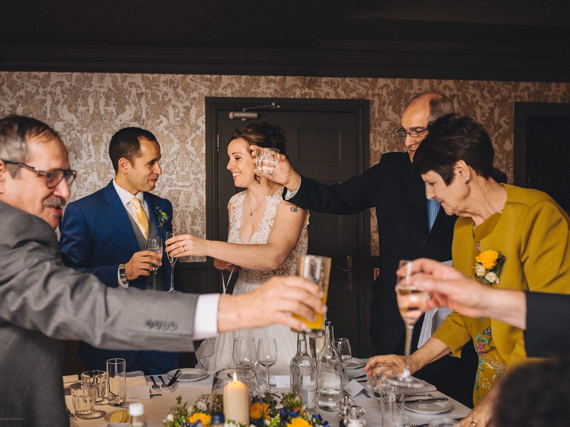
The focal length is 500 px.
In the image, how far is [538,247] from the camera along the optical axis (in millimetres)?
1613

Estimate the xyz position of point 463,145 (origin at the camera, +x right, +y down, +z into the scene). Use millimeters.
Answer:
(631, -240, 1762)

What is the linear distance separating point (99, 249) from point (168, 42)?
230 cm

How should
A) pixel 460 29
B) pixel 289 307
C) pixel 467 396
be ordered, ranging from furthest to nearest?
pixel 460 29 → pixel 467 396 → pixel 289 307

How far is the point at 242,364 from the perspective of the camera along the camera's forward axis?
71.0 inches

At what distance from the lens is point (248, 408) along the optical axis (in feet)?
4.51

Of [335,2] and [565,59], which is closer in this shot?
[335,2]

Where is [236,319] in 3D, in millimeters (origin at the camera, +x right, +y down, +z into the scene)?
(-114, 248, 1162)

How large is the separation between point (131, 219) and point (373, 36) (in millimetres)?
2782

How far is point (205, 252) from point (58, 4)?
226 cm

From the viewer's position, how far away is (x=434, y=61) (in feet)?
15.7

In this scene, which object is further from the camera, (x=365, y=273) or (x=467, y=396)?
(x=365, y=273)

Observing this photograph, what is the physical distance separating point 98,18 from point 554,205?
3485 mm

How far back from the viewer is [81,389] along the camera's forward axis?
1.72 metres

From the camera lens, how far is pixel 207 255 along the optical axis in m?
2.61

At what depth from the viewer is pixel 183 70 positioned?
453cm

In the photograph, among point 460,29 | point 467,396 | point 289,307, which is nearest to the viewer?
point 289,307

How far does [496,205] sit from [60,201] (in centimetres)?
145

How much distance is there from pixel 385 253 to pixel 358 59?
2.52m

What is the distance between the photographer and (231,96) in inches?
181

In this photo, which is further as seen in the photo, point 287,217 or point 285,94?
point 285,94

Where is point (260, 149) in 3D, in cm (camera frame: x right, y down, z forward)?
(-13, -35, 271)

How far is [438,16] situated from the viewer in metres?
4.16
